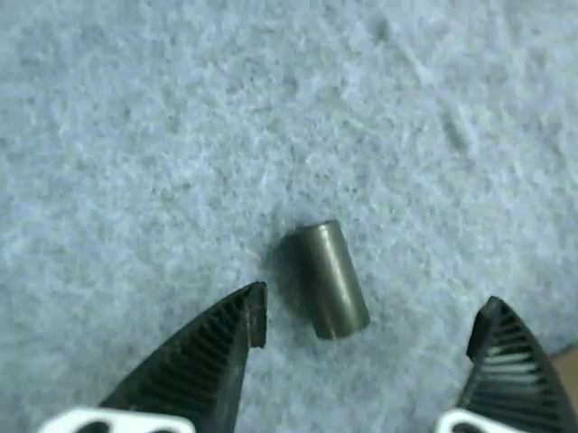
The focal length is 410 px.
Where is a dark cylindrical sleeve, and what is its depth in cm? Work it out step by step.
Location: (330, 280)
Edge pixels: (310, 226), (346, 335)
Apparent size = sqrt((346 - 310)^2 + (335 - 226)^2) = 115 px
Physical size: about 3.4 cm
Distance from the camera = focal length * physical size / apparent size = 410 * 3.4 / 115 = 12.1 cm
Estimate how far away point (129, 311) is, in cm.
13.2
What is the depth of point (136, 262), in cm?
13.2
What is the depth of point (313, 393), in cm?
13.6
